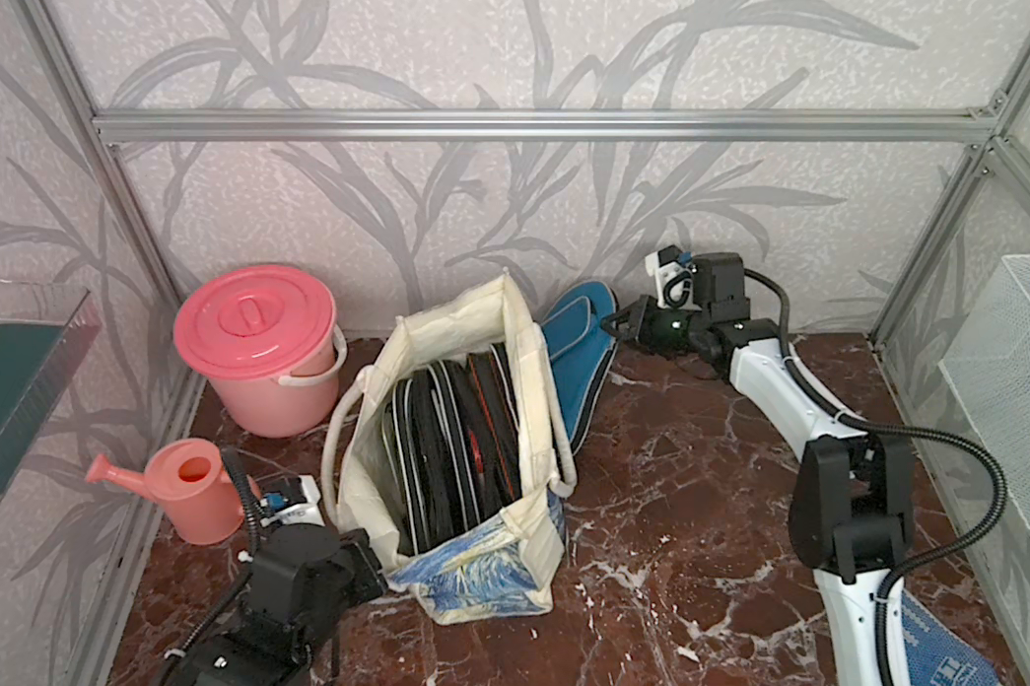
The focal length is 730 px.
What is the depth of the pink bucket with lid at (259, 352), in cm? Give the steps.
Endpoints: (259, 268), (259, 436)
Real span ≈ 24.6 cm
Span in pixels = 436 − 268 = 168 px
Depth = focal length × real span ÷ span in pixels = 730 × 24.6 ÷ 168 = 106.9 cm
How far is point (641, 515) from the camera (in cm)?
101.7
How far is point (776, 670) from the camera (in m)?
0.88
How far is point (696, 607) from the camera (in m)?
0.93
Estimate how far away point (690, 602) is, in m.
0.93
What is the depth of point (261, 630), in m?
0.59
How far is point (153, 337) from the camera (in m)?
1.14
